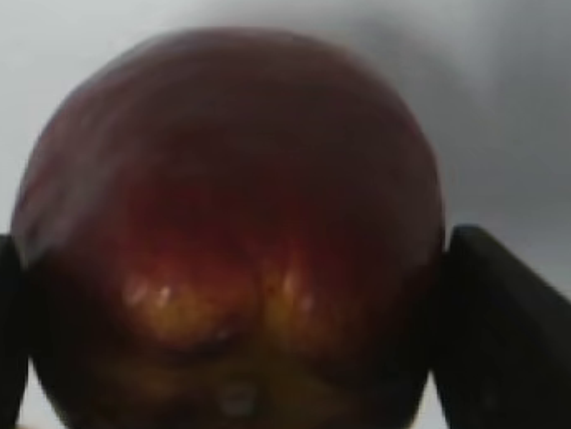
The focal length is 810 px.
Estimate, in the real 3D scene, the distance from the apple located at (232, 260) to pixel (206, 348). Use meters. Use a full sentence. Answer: The direct distance between the apple located at (232, 260) and pixel (206, 348) works out to 0.011 m.
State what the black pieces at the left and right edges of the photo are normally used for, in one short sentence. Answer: They are used for gripping and holding objects.
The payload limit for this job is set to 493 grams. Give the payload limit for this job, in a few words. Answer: 493 grams
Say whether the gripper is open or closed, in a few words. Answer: Open, with fingers apart
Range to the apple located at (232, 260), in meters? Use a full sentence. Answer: As far as I can tell, the apple located at (232, 260) is 0.097 m from the camera.
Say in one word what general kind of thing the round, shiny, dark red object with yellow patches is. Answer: Fruit
